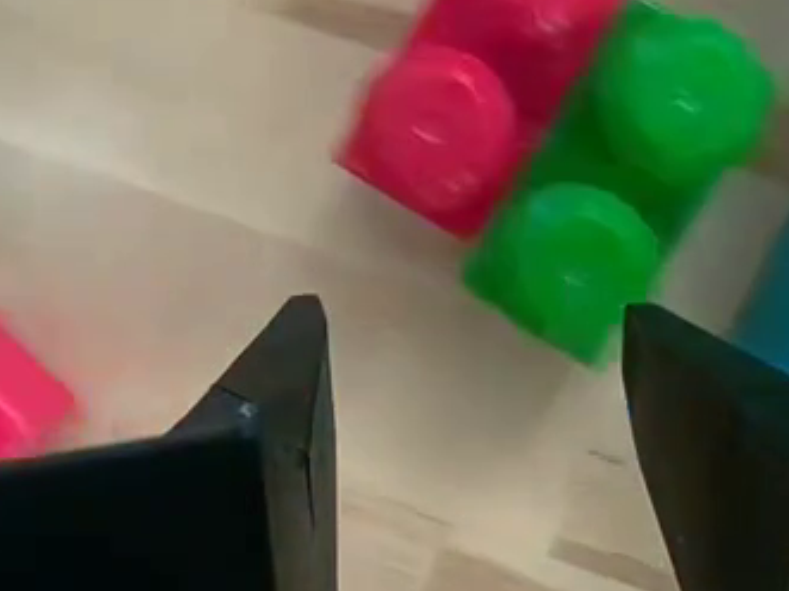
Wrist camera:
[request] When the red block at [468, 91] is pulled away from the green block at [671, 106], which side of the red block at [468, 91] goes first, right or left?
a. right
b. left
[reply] b
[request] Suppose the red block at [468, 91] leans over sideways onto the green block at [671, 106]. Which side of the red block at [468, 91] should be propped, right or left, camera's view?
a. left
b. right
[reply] b
